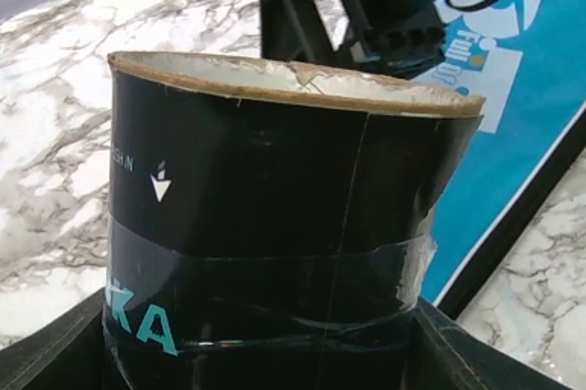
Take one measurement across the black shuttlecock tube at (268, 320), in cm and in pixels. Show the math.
Actual size: about 6.0 cm
Edges: (105, 317), (411, 323)
Size in the image = sqrt((411 - 105)^2 + (323 - 317)^2) = 306 px
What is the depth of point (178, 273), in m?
0.099
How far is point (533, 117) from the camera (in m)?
0.430
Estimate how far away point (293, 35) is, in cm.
31.1
